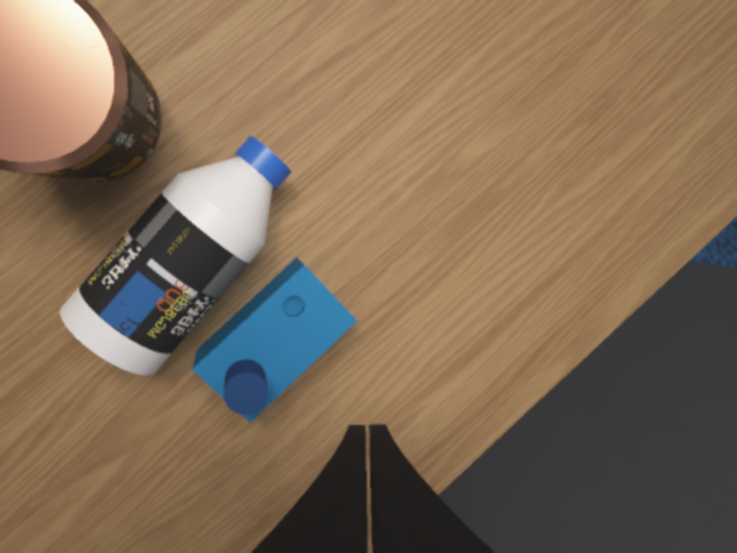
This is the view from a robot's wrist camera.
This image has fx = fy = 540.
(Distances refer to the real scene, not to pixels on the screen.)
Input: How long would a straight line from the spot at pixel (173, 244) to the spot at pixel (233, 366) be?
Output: 74 millimeters
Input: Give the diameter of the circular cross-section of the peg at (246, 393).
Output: 23 millimeters
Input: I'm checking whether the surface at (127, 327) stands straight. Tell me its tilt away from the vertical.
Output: 85 degrees
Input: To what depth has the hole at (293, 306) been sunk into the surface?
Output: 5 millimeters
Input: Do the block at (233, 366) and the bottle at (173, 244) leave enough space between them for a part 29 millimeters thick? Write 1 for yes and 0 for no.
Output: 0
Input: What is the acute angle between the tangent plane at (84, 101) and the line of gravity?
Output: 90 degrees
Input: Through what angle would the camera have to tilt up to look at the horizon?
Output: 74 degrees
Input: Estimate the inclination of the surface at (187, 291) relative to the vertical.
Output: 63 degrees
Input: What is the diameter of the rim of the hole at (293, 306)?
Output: 13 millimeters
